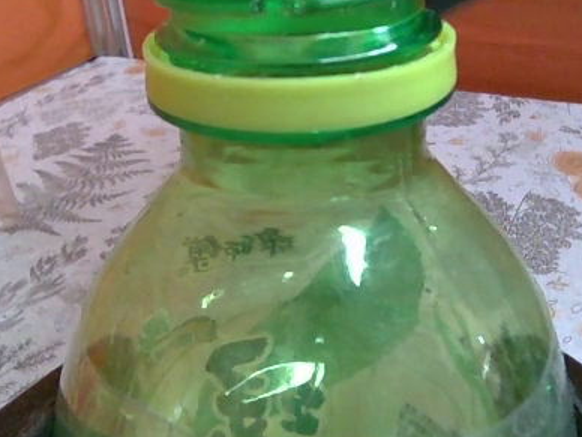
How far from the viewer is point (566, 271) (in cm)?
34.0

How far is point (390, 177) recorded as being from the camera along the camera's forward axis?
0.074 metres

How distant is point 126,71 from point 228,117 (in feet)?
2.161

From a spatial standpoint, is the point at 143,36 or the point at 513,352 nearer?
the point at 513,352

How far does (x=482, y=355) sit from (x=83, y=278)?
325 millimetres

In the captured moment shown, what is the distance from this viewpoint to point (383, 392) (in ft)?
0.213

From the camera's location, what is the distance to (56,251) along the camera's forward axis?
0.386 m

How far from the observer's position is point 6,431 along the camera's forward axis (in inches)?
2.61

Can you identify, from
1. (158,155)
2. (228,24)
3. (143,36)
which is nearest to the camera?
(228,24)

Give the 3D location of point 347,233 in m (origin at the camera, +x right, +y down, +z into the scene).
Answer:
(0.007, 0.002, 0.071)

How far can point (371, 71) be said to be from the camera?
0.065 meters

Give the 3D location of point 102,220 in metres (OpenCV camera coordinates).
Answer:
(-0.131, 0.000, 0.413)

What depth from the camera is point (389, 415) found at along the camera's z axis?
0.065 meters

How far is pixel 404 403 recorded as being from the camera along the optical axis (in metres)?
0.065

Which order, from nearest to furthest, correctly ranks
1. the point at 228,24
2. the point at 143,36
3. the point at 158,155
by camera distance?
the point at 228,24 < the point at 158,155 < the point at 143,36

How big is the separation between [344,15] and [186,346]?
0.041 meters

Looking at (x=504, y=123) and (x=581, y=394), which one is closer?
(x=581, y=394)

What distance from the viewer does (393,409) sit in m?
0.065

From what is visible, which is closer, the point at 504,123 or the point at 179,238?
the point at 179,238

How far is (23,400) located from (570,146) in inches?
18.77

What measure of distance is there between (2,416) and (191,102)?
0.041 m

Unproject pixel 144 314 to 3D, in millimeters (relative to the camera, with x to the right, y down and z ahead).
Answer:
(-18, 11, 72)
